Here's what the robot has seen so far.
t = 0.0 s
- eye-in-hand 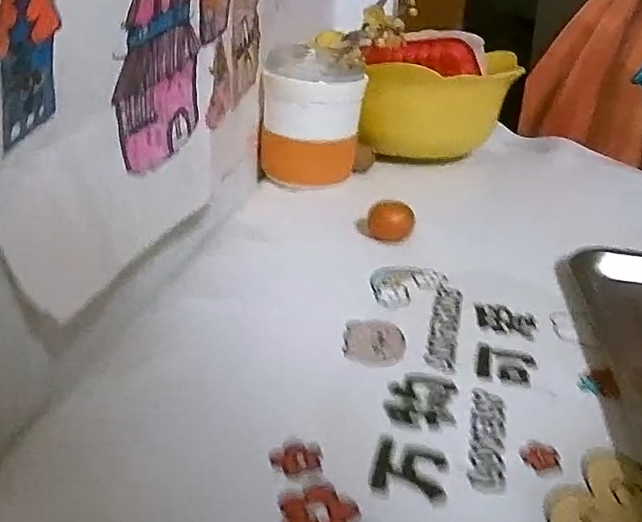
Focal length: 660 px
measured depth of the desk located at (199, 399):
29 centimetres.
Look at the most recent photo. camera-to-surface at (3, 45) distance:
22 centimetres.
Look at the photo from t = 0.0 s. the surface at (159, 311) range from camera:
35 centimetres.
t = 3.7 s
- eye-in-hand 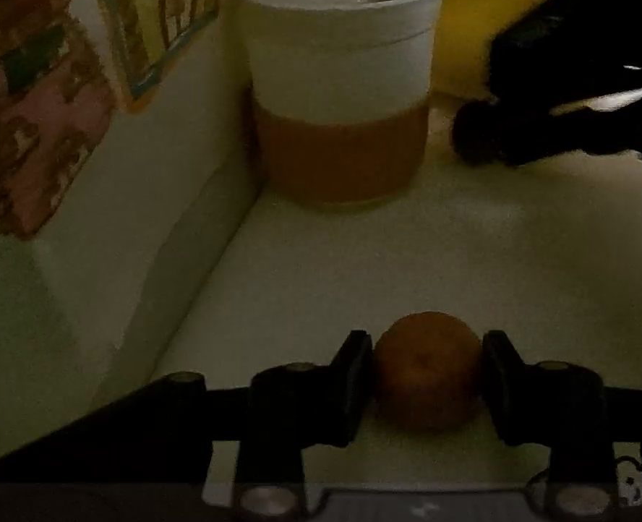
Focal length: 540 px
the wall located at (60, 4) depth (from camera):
10 centimetres.
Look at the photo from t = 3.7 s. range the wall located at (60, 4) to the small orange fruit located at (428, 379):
13 centimetres.
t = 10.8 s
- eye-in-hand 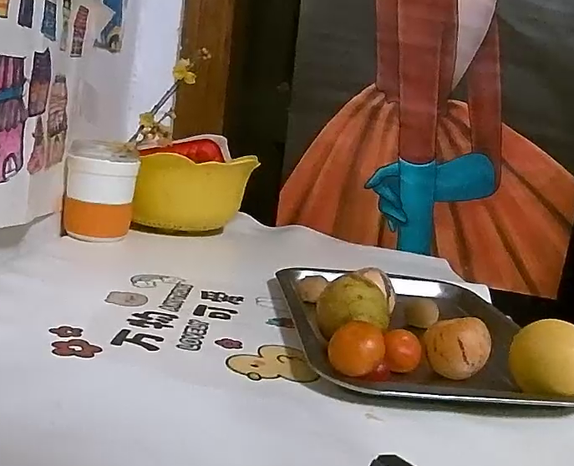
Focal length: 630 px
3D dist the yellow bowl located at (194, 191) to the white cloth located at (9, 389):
48 centimetres.
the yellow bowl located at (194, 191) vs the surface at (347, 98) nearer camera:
The yellow bowl located at (194, 191).
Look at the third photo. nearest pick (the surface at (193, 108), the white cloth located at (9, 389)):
The white cloth located at (9, 389).
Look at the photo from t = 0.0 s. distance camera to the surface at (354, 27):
73 centimetres.
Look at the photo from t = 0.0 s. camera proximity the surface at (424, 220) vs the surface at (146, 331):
The surface at (146, 331).
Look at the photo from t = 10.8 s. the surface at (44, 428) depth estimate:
25 centimetres.
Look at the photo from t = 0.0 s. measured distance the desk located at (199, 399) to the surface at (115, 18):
18 centimetres.
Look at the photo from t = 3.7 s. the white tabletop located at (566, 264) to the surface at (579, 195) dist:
5 centimetres.
